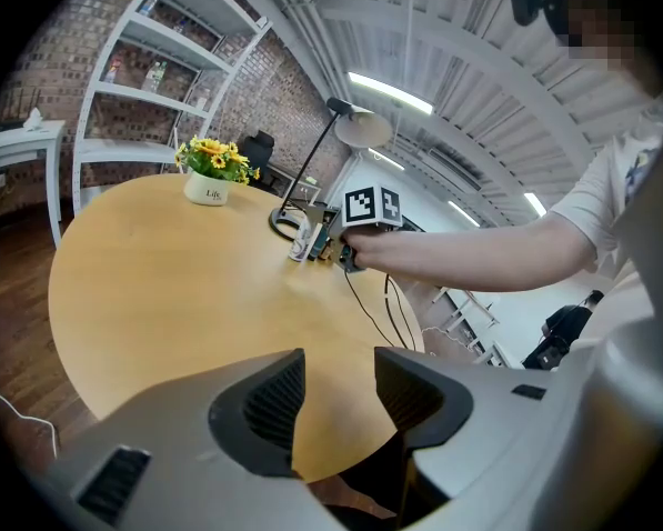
Q: Is the spot at pixel (204, 353) nearer the camera than the spot at pixel (401, 141) is? True or false?
A: true
Q: Is the spot at pixel (200, 350) nearer the camera than the spot at pixel (269, 278) is? True or false?
A: true
Q: Is the spot at pixel (327, 407) nearer the camera than the spot at pixel (182, 231) is? True or false?
A: true
Q: i need the depth for the spot at pixel (328, 323)
A: around 30.3 cm
Q: Based on this photo, what's the distance between the spot at pixel (327, 407) and the spot at pixel (200, 350)?
A: around 16.5 cm
Q: The spot at pixel (401, 141) and the spot at pixel (182, 231): distance?
A: around 480.0 cm
